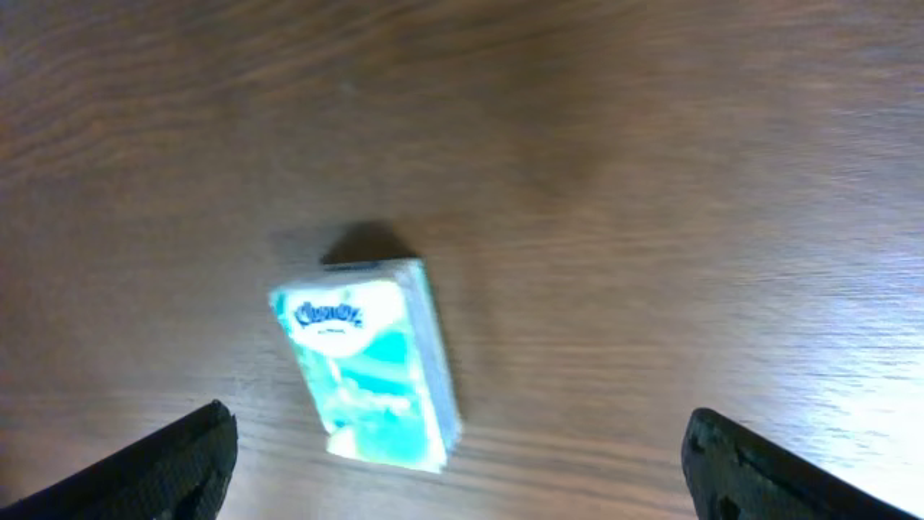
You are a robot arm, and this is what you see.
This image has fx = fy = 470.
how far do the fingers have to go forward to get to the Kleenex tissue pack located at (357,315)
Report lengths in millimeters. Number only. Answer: 59
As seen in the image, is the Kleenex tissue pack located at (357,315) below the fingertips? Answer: no
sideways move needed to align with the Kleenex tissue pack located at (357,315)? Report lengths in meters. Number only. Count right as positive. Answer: -0.033
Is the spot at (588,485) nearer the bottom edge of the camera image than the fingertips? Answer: yes
